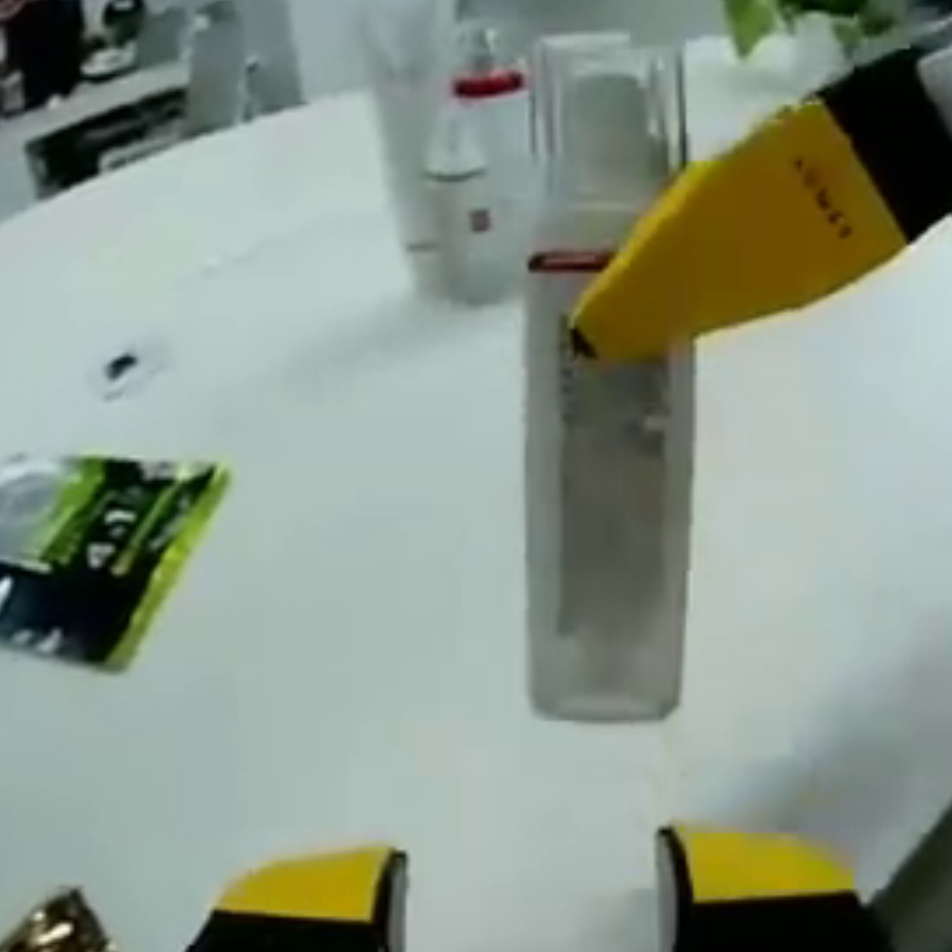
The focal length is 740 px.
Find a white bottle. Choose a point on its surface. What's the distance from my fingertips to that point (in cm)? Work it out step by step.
Where the fingertips would meet: pixel (516, 785), depth ≈ 12.4 cm
White bottle: pixel (607, 425), depth ≈ 11.4 cm
Forward = object depth − fingertip depth = 11.4 − 12.4 = -1.0 cm
Right of the fingertips ≈ 1.4 cm
Down from the fingertips ≈ -6.2 cm
Total distance = √(forward² + right² + down²) = √((-1.0)² + 1.4² + (-6.2)²) = 6.4 cm
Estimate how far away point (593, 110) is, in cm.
10.6
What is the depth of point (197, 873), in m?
0.19
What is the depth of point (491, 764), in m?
0.21
